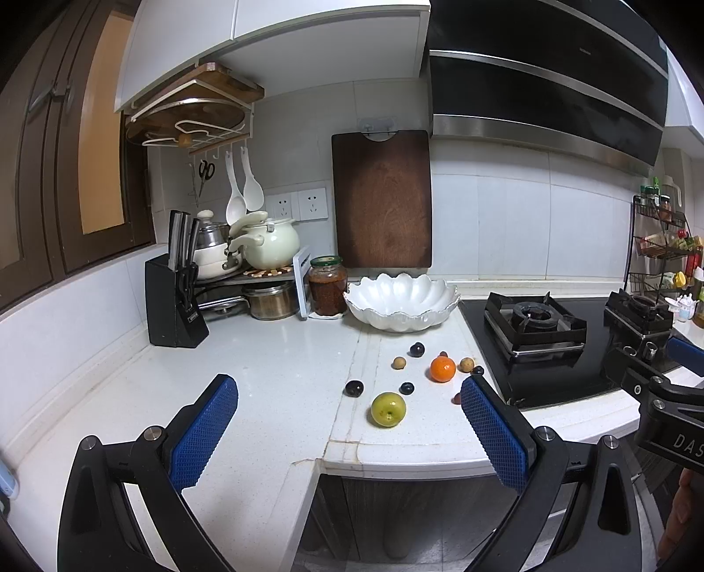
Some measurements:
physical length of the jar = 15.7 centimetres
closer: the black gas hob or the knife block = The black gas hob
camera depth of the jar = 67.0 centimetres
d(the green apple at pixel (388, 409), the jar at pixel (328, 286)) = 39.5 centimetres
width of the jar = 9.4 centimetres
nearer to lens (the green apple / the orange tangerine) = The green apple
